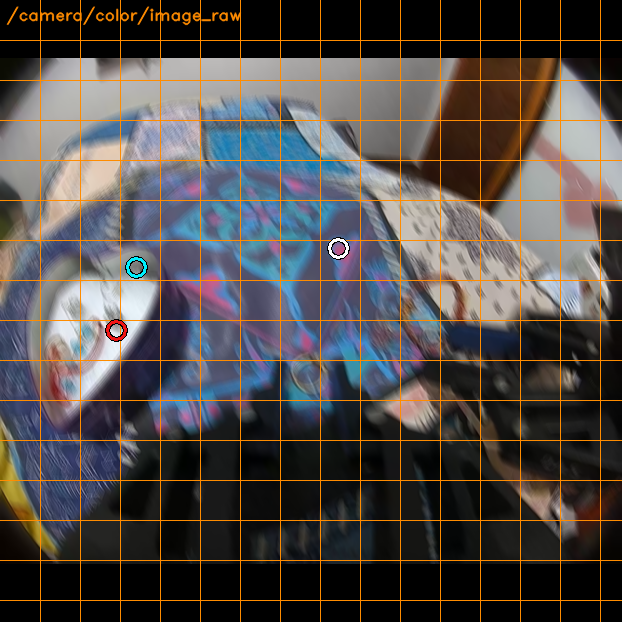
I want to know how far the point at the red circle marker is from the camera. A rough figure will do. 8 centimetres.
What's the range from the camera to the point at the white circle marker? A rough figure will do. 16 centimetres.
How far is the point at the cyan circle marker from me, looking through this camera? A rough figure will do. 10 centimetres.
